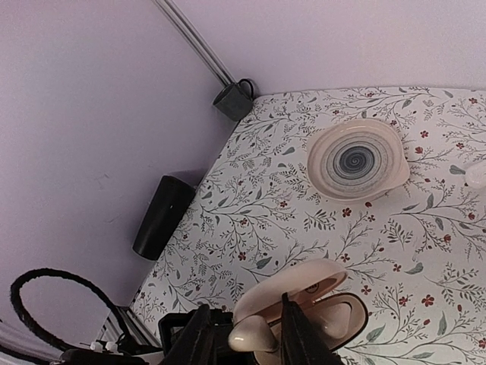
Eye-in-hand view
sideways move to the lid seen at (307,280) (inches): right 0.9
